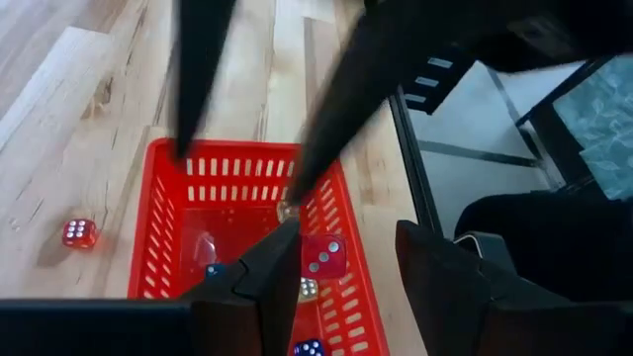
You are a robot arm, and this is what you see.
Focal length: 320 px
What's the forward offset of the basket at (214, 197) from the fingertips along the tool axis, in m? Approximately 0.106m.
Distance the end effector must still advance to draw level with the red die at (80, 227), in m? 0.067m from the fingertips.
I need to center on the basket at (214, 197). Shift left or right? I'm going with left.
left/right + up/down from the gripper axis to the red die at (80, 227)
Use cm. Shift 14.9cm left and 3.4cm down.
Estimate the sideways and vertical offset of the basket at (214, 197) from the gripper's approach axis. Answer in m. The gripper should go 0.082m left and 0.031m down.
